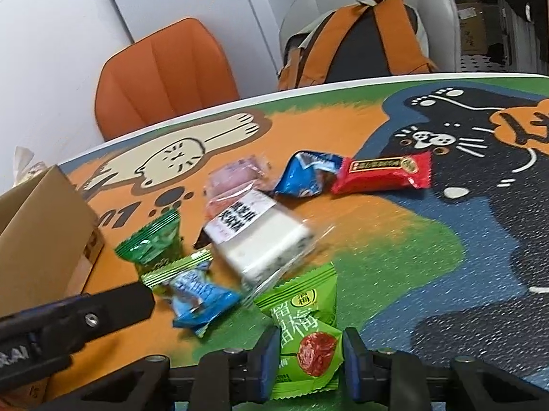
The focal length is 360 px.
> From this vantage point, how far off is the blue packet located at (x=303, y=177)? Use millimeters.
264 mm
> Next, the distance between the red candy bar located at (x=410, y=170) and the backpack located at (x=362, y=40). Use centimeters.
54.7 cm
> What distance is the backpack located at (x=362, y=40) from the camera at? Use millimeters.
643 mm
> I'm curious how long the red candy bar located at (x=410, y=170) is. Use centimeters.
6.8 cm
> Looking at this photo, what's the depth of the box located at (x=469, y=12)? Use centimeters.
200.9 cm
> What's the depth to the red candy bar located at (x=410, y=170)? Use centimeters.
24.2 cm
